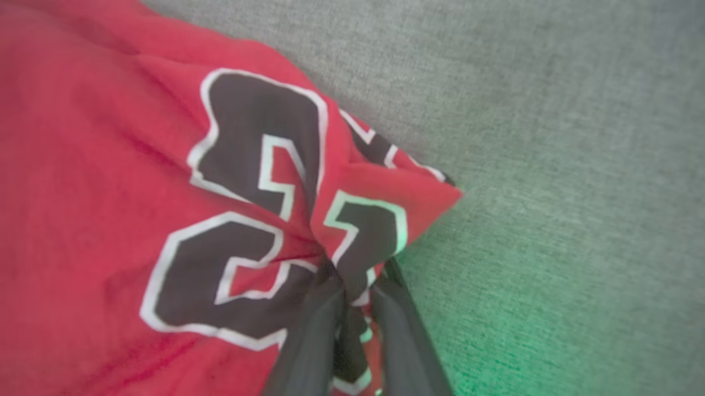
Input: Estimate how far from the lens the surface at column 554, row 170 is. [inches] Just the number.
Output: 3.2
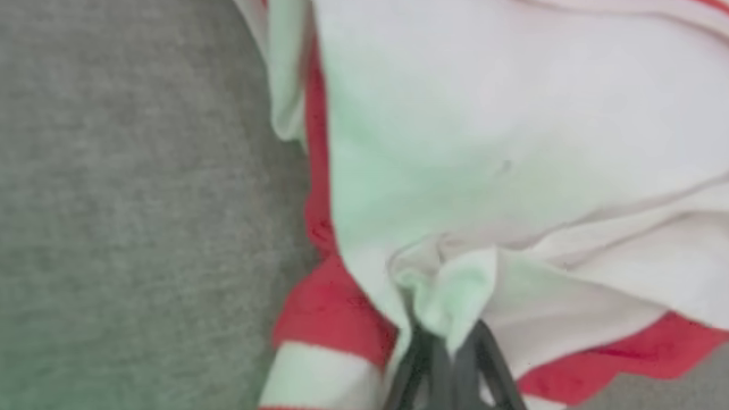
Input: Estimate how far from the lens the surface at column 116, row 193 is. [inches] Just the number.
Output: 4.0
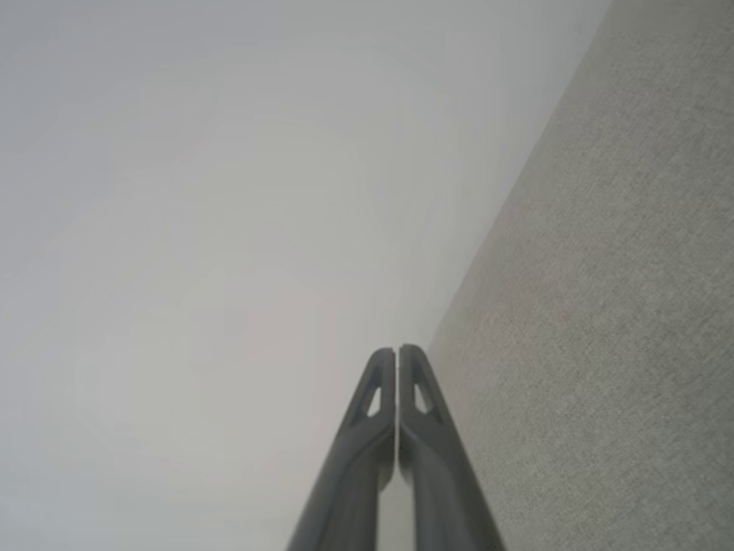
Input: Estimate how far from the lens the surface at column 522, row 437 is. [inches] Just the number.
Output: 9.7
